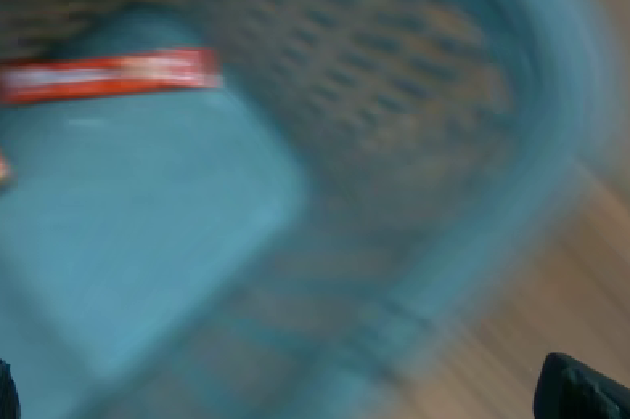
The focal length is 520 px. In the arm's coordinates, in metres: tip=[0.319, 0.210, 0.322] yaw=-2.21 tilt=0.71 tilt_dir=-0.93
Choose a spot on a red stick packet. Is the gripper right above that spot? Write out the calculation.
Red stick packet: at (180, 68)
Going straight down, the gripper lands at: (175, 329)
Gap right in the image ~ -0.007 m
Gap up in the image ~ 0.203 m
Image right, in the arm's axes = (cos(yaw), sin(yaw)) = (cos(-2.21), sin(-2.21)) = (-0.597, -0.803)
Image up, in the arm's axes = (-sin(yaw), cos(yaw)) = (0.803, -0.597)
Move = gap right * image right + gap up * image up = -0.007 * (-0.597, -0.803) + 0.203 * (0.803, -0.597) = (0.167, -0.116) m
Goal = tip + move = (0.319, 0.210) + (0.167, -0.116) = (0.486, 0.094) m
Length of the move = sqrt(0.167**2 + (-0.116)**2) = 0.203 m
Lined up (within 0.02 m)? 0.203 >= 0.02, so no
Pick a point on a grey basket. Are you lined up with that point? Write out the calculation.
Grey basket: at (394, 130)
Going straight down, the gripper lands at: (175, 329)
Gap right in the image ~ 0.121 m
Gap up in the image ~ 0.124 m
Image right, in the arm's axes = (cos(yaw), sin(yaw)) = (cos(-2.21), sin(-2.21)) = (-0.597, -0.803)
Image up, in the arm's axes = (-sin(yaw), cos(yaw)) = (0.803, -0.597)
Move = gap right * image right + gap up * image up = 0.121 * (-0.597, -0.803) + 0.124 * (0.803, -0.597) = (0.027, -0.171) m
Goal = tip + move = (0.319, 0.210) + (0.027, -0.171) = (0.346, 0.039) m
Length of the move = sqrt(0.027**2 + (-0.171)**2) = 0.173 m
Lined up (within 0.02 m)? 0.173 >= 0.02, so no
